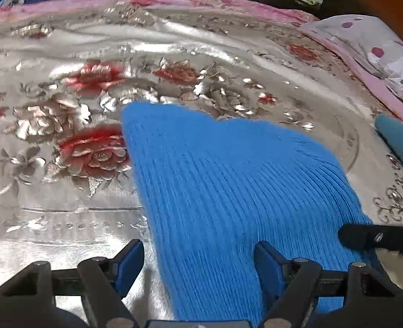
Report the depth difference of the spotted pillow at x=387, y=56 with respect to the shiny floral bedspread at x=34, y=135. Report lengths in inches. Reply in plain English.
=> The distance from the camera to the spotted pillow at x=387, y=56 exceeds that to the shiny floral bedspread at x=34, y=135 by 12.8 inches.
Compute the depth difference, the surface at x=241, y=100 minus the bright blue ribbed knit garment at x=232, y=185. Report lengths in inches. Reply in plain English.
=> The distance from the camera to the surface at x=241, y=100 exceeds that to the bright blue ribbed knit garment at x=232, y=185 by 8.3 inches.
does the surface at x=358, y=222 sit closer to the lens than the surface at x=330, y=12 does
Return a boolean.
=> True
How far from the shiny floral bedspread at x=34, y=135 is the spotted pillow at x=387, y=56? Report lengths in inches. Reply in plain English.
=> Going straight from the spotted pillow at x=387, y=56 to the shiny floral bedspread at x=34, y=135 covers 33.0 inches.
